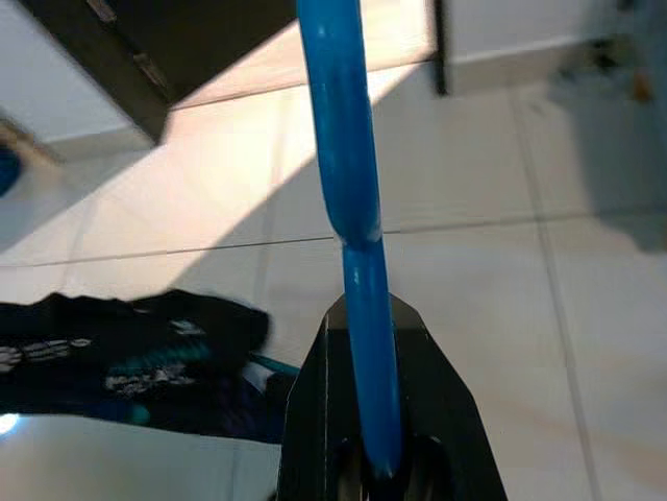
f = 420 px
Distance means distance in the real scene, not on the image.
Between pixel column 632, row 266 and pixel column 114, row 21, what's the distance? 125.7cm
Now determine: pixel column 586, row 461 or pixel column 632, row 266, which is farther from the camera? pixel column 632, row 266
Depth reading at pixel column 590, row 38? 82.5cm
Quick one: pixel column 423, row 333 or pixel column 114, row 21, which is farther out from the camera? pixel column 114, row 21
